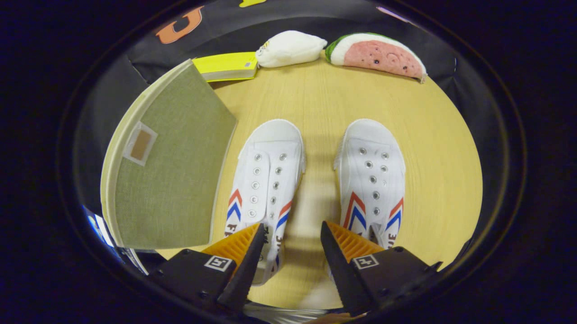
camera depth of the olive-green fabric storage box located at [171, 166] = 12.8 cm.
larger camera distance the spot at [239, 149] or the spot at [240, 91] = The spot at [240, 91].
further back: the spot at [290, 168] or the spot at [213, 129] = The spot at [213, 129].
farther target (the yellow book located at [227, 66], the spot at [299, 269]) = The yellow book located at [227, 66].
